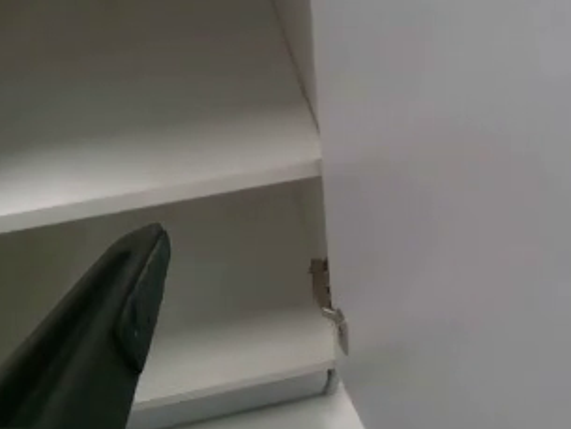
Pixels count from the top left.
Camera-to-spot at pixel [8, 216] range? Use millimeters. Answer in JSON.
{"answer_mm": 470}
what is distance of the spot at pixel [521, 87] to the camera
Use millimeters. Answer in JSON.
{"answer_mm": 196}
How far does the camera sit from the spot at pixel [465, 311]? Use millimeters. Answer in JSON.
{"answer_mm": 290}
Does the camera see the spot at pixel [414, 265] from a shorter distance than the spot at pixel [510, 30]? Answer in JSON.
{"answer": false}
Let me know the depth of the spot at pixel [489, 148]. Use millimeters. Answer in JSON.
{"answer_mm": 227}
Could you tell me how far apart the spot at pixel [465, 311] and the spot at pixel [8, 216] really are? Use millimeters. Answer in JSON.
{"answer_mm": 344}
